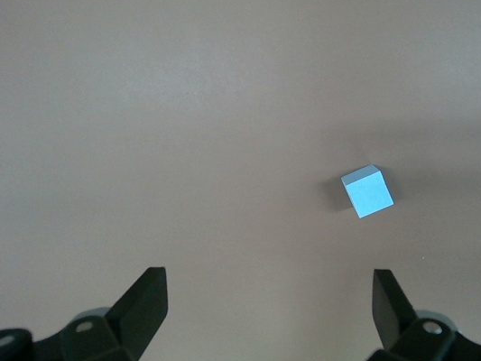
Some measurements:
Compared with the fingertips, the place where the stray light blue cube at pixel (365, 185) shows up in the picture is higher.
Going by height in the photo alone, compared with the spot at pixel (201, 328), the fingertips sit higher.
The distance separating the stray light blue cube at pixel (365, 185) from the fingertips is 16.3 in.
